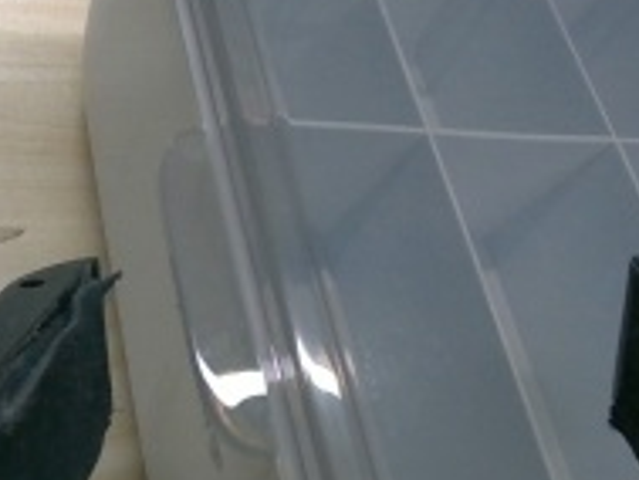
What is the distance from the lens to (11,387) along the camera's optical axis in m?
0.070

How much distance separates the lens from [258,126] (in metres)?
0.098

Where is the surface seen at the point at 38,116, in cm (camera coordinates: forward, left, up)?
(18.3, 7.1, 3.1)

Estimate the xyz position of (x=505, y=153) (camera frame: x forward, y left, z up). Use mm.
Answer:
(165, -41, 19)

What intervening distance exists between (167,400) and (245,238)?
2.05 inches

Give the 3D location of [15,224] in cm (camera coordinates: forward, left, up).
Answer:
(16.7, 7.0, 0.4)

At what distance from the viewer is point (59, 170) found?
179 millimetres

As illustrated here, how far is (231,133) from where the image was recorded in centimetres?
9.7

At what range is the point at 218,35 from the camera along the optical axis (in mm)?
102

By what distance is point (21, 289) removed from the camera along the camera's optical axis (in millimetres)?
88

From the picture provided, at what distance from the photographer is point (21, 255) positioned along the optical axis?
16.5 cm

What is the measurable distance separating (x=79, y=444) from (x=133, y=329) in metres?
0.064

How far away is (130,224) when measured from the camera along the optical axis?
5.78 inches

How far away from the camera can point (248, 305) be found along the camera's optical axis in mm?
89

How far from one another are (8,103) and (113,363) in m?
0.071
